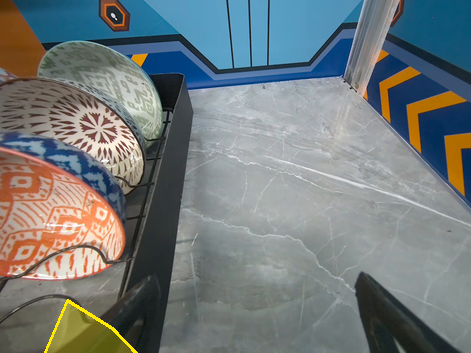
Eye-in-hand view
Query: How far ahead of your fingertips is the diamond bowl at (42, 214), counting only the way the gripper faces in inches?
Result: around 2.9 inches
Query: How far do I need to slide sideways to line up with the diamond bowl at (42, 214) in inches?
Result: left: 7.1 inches
